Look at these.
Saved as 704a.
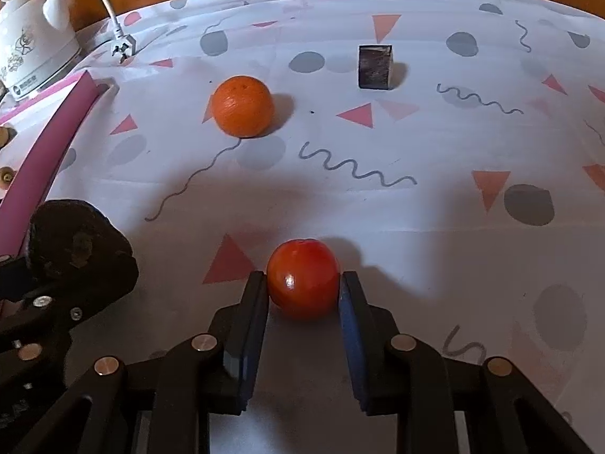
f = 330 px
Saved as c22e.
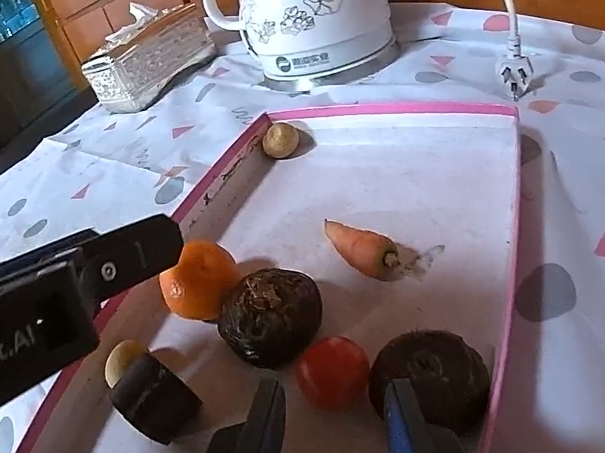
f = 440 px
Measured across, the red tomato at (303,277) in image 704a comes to 1.0 in.
